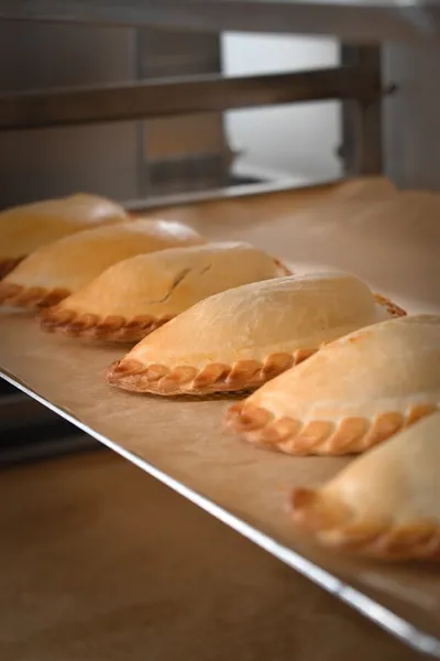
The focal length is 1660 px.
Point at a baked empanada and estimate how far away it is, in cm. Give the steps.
Pixel: (246, 335)
Edges: (108, 381), (370, 293)
Span in pixels = √((370 − 108)² + (381 − 293)²) = 276 px
True span ≈ 15.5 cm
Distance from the camera = focal length × true span / span in pixels = 1660 × 15.5 / 276 = 93.2 cm
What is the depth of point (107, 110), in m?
1.36
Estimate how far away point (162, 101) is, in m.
1.39
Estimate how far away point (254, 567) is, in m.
1.17
